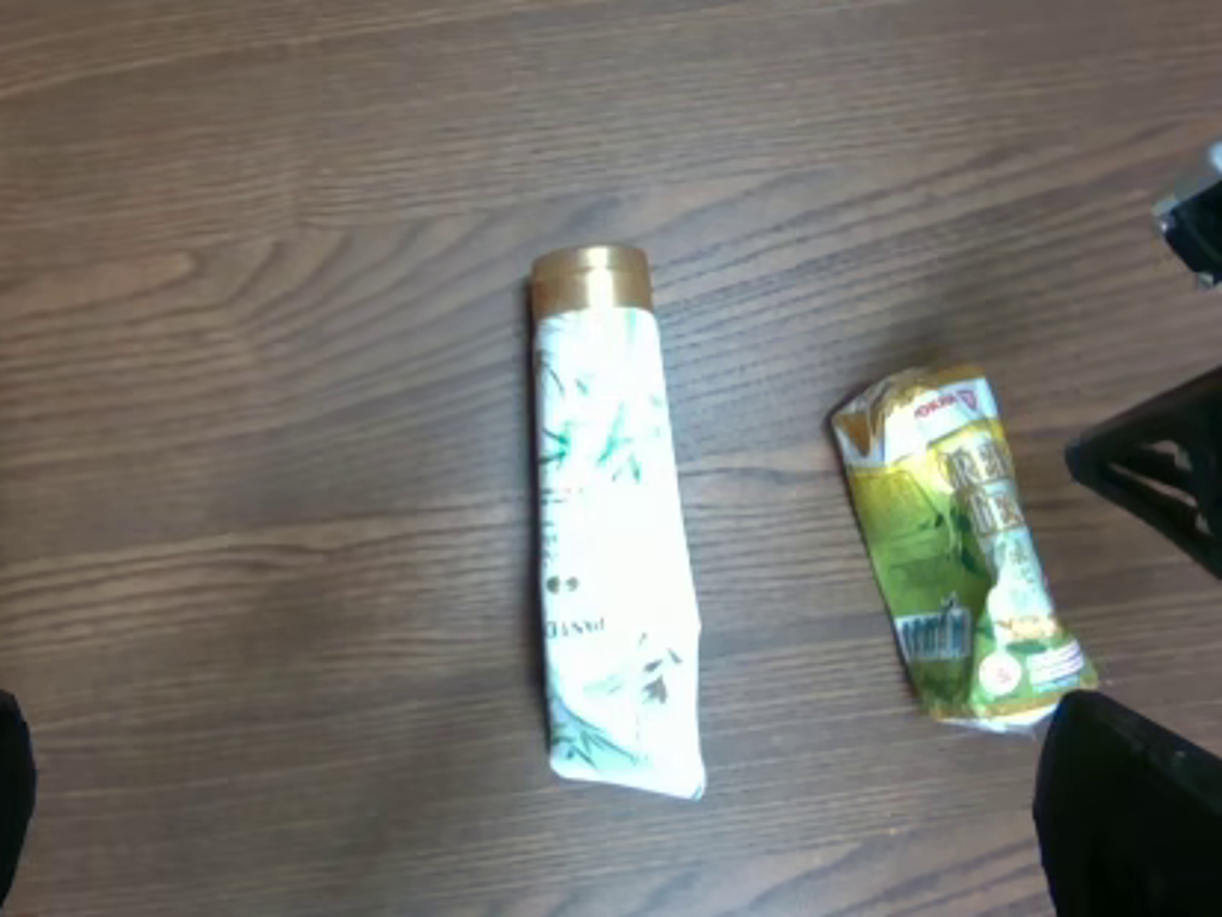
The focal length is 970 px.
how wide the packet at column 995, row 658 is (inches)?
2.4
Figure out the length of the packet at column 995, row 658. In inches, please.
5.5
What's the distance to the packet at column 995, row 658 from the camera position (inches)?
13.7
